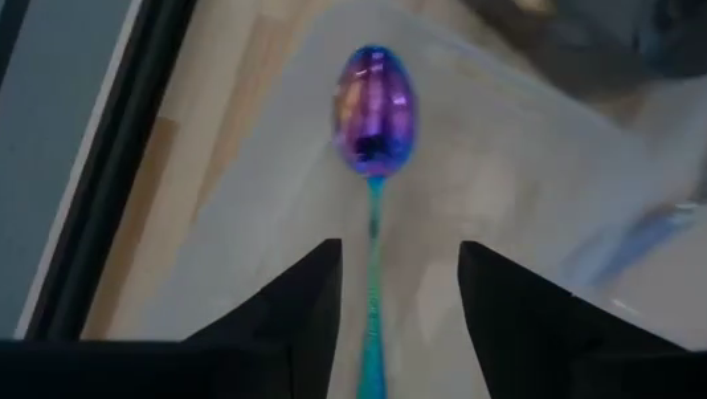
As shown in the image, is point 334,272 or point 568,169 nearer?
point 334,272

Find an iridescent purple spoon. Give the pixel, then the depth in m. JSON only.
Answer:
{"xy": [374, 105], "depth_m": 0.197}

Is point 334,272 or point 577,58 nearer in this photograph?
point 334,272

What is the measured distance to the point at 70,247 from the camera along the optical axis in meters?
0.250

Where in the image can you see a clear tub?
(526,186)

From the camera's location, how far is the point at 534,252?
0.752ft

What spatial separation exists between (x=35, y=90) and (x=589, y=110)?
131.6 centimetres

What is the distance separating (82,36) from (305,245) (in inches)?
45.55

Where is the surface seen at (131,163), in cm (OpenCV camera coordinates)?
(-12.9, -2.1, 25.4)

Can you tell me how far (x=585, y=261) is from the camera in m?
0.226

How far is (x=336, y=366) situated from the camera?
0.796 feet

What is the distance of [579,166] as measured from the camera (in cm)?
22.7

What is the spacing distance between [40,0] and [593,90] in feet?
4.417

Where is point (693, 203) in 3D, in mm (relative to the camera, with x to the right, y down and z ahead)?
(181, 2, 219)

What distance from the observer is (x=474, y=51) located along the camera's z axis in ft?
0.767

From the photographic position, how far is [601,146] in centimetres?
22.5

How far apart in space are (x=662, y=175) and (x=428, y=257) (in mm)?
133

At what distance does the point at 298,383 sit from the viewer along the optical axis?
65 millimetres

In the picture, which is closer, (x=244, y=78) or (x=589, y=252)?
(x=589, y=252)
